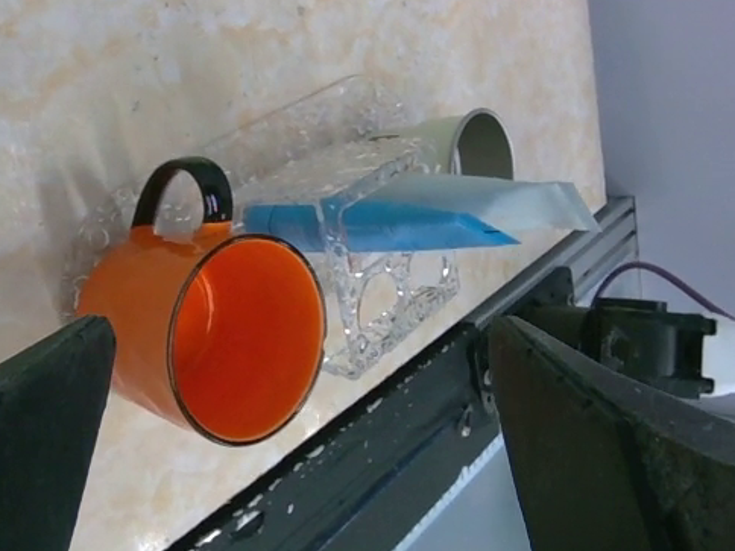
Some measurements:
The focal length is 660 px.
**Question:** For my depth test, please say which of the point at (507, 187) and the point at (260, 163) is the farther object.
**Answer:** the point at (260, 163)

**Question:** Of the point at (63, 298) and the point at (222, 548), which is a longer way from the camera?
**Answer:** the point at (222, 548)

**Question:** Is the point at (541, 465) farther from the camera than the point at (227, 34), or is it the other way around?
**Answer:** the point at (227, 34)

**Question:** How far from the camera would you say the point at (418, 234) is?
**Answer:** 0.295 metres

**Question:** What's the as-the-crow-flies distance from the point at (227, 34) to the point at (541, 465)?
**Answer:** 0.309 metres

